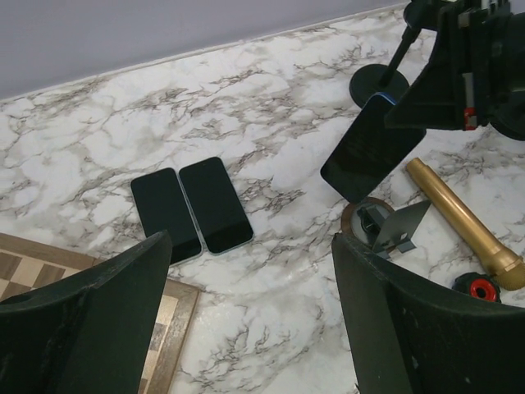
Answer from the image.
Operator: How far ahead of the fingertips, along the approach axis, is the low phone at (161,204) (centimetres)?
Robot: 21.6
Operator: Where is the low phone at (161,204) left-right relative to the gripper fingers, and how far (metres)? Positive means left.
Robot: 0.145
